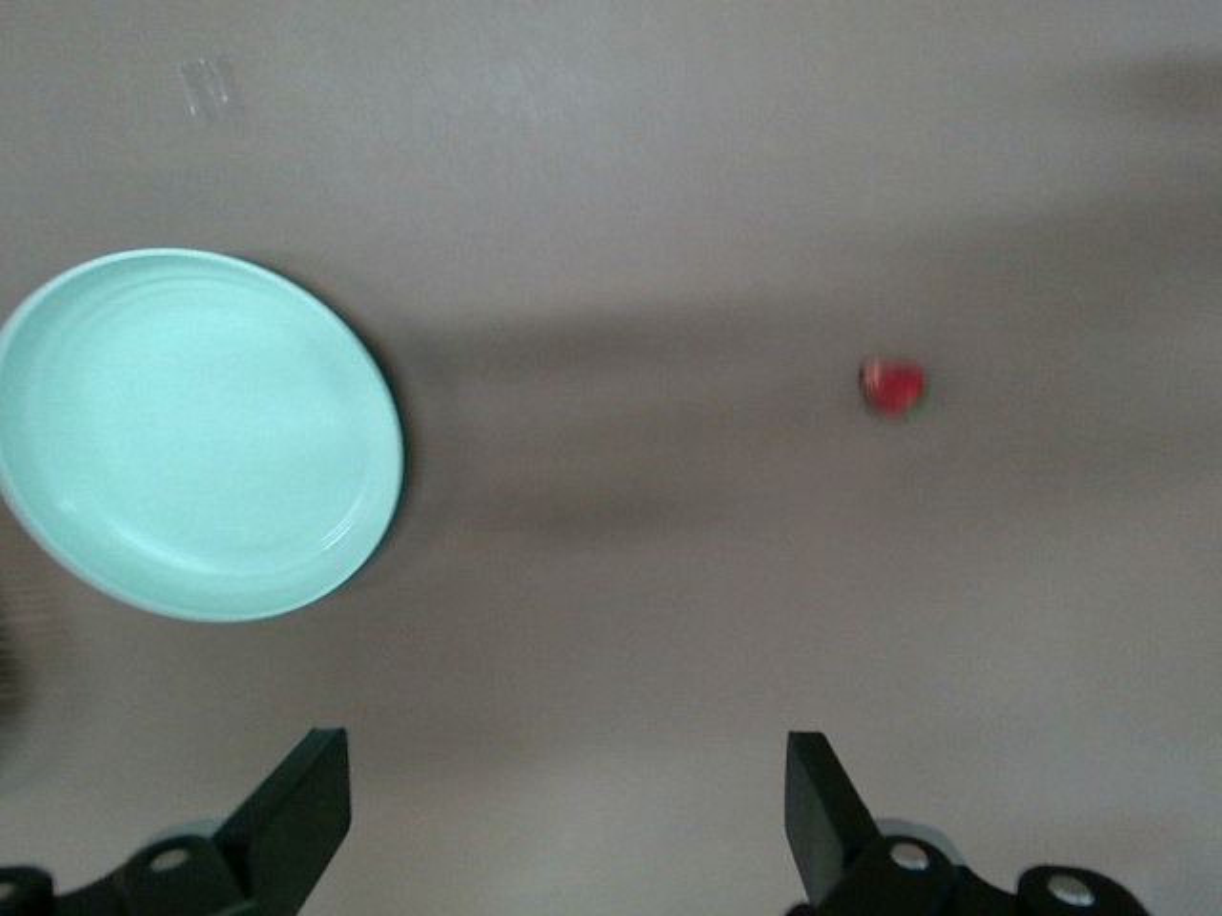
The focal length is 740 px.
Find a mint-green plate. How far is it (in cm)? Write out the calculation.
Pixel: (201, 428)
Endpoints: (202, 252), (202, 621)
Span in the image = 621 - 252 = 369 px
True span ~ 20.0 cm
Depth = focal length * true span / span in the image = 740 * 20.0 / 369 = 40.1 cm
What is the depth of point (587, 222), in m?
0.38
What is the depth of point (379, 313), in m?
0.39
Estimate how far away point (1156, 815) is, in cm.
56.0
